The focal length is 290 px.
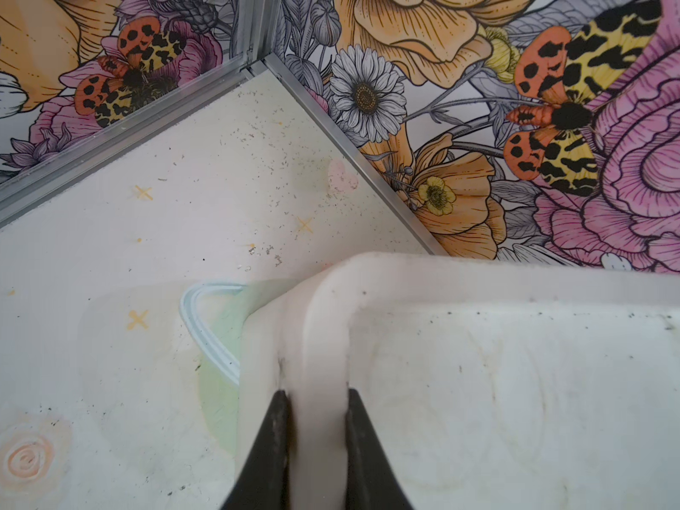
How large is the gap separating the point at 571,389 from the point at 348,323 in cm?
12.7

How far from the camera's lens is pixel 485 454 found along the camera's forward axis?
0.132 meters

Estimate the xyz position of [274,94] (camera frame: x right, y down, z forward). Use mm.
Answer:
(-99, -225, 414)

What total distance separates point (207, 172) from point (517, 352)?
35.7cm

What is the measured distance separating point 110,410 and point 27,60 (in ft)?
1.020

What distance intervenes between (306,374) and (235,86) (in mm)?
435

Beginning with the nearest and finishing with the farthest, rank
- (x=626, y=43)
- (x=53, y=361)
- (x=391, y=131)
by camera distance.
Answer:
(x=626, y=43), (x=53, y=361), (x=391, y=131)

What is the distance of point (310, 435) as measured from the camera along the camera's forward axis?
0.075 m

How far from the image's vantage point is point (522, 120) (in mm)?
303

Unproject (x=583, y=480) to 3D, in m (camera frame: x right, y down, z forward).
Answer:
(0.112, 0.097, 0.143)

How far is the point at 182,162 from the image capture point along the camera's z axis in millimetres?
341

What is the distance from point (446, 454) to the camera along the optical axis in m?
0.128

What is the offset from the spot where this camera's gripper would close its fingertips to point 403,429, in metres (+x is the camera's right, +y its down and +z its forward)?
(0.033, 0.021, 0.028)

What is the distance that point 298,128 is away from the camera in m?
0.413

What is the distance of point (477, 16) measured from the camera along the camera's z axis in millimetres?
271

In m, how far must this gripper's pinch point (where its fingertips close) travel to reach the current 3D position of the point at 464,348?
0.073

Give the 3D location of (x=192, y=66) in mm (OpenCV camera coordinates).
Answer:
(-208, -249, 380)

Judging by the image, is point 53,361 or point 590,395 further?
point 53,361

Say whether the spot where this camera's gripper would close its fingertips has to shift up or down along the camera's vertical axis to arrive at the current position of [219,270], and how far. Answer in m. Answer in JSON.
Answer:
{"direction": "up", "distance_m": 0.031}

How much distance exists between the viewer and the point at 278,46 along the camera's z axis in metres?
0.436

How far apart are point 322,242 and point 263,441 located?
0.324 m

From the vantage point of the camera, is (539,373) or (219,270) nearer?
(539,373)

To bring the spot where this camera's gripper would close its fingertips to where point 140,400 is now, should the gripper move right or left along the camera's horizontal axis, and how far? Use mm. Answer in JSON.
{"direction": "left", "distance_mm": 193}

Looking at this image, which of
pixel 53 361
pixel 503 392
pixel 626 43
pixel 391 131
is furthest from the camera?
pixel 391 131

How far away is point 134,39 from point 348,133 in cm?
29.4

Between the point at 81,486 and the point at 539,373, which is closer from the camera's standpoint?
the point at 539,373

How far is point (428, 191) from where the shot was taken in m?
0.436
